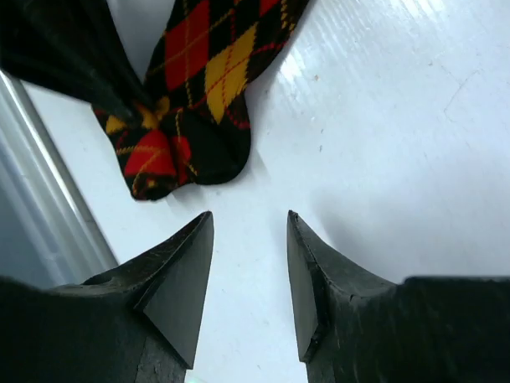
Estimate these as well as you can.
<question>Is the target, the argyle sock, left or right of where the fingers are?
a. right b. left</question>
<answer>b. left</answer>
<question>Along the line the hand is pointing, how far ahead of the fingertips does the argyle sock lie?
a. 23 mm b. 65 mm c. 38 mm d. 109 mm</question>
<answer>d. 109 mm</answer>
